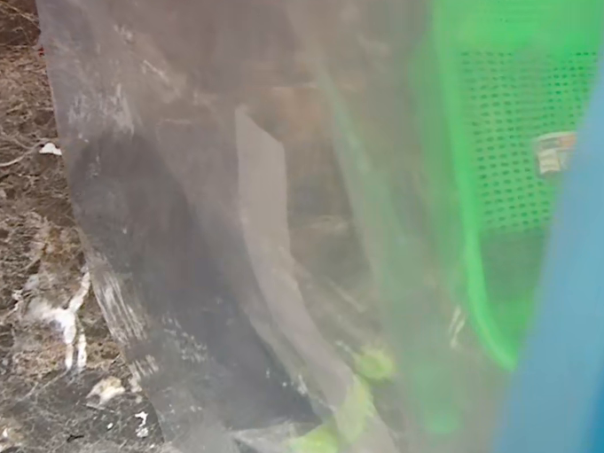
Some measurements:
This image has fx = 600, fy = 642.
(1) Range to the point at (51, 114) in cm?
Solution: about 36.6 cm
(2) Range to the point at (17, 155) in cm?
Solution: about 36.1 cm
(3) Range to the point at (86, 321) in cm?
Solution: about 37.0 cm
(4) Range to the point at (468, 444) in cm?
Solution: about 31.5 cm
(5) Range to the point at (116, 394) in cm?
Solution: about 37.4 cm
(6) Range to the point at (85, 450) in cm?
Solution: about 37.0 cm
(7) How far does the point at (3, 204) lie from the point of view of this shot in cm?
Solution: about 36.0 cm
